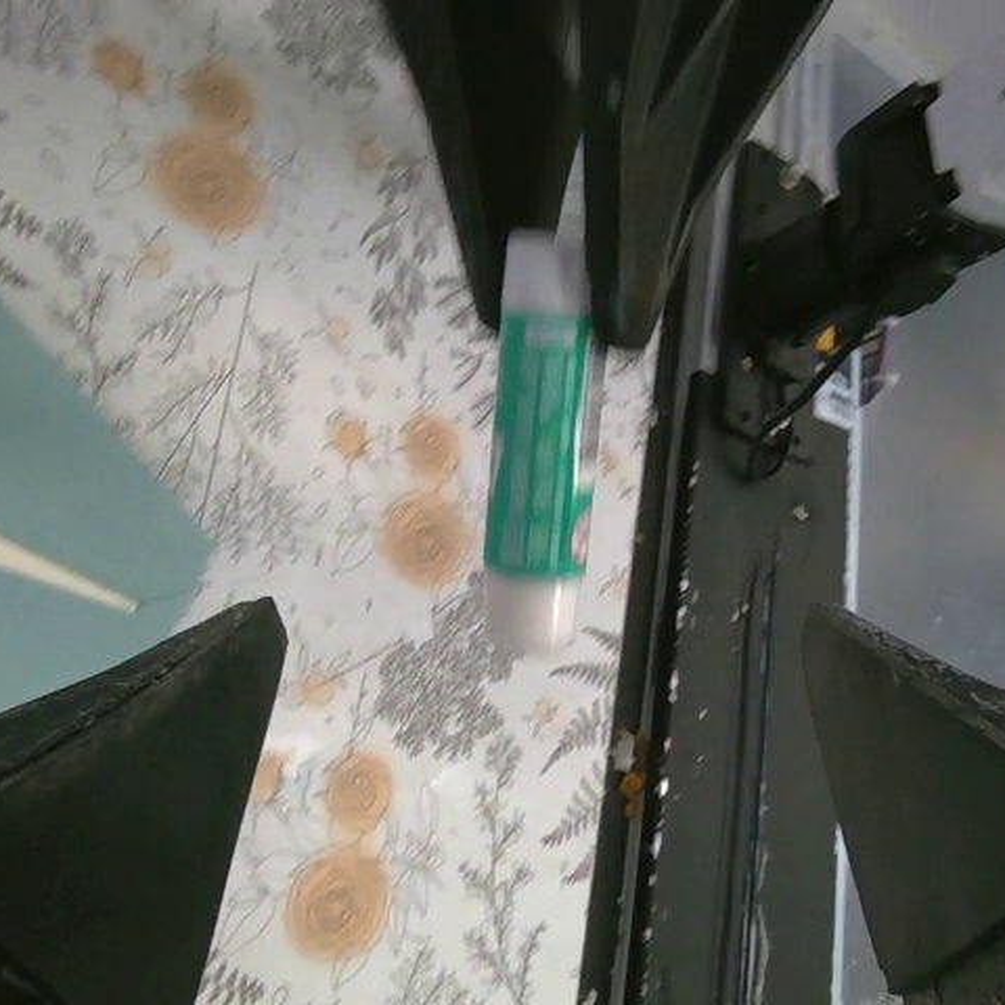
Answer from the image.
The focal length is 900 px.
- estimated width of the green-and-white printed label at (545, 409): 0.7 inches
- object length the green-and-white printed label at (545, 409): 1.8 inches
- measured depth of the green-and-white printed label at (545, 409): 6.1 inches
